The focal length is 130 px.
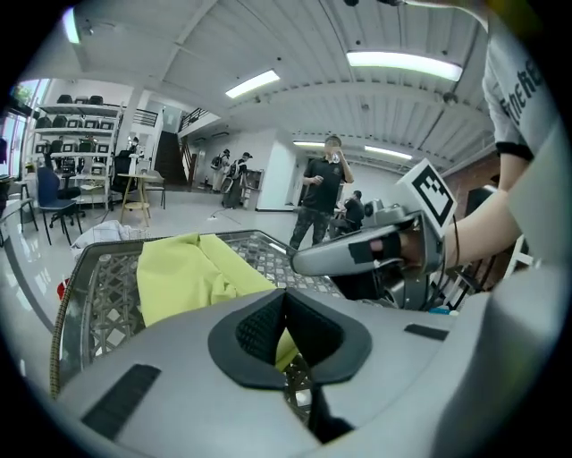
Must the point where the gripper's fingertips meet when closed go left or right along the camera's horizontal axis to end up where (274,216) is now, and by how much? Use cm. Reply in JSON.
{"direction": "left", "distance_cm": 28.1}

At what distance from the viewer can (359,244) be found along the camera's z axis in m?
0.111

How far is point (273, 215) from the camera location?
4.357m

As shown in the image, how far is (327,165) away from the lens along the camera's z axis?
1.278 m

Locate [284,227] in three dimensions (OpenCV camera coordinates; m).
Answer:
(0.025, 0.080, 3.272)

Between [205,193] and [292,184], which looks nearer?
[205,193]

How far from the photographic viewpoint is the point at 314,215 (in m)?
1.367

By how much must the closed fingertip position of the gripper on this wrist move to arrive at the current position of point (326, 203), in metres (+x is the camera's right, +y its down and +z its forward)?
(0.430, -0.266, 1.214)

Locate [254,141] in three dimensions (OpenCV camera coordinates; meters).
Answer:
(-0.974, -2.751, 4.020)

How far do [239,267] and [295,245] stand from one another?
1.293 meters

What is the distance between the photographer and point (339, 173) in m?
1.259

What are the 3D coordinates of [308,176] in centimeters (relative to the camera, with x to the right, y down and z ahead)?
(27.0, -51.3, 138.6)

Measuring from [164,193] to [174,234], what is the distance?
1.408 m

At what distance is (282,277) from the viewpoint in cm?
35.0

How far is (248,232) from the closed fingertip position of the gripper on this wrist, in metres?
0.480

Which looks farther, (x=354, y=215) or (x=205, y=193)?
(x=205, y=193)

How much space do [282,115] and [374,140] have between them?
8.215ft

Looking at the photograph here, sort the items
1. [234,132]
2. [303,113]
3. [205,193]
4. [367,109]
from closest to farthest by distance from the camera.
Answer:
1. [367,109]
2. [303,113]
3. [205,193]
4. [234,132]

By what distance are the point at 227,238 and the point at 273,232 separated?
2243mm

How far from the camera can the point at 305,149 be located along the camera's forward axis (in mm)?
4967

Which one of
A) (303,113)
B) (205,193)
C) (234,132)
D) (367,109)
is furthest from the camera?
(234,132)

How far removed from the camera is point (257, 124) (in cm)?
374.6

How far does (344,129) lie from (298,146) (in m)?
2.083

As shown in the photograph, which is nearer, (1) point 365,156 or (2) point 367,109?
(2) point 367,109

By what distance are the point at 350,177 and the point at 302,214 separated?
0.637 meters

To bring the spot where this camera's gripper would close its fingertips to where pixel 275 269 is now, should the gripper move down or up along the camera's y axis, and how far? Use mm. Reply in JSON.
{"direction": "down", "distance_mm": 78}

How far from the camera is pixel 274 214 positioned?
449.2 cm
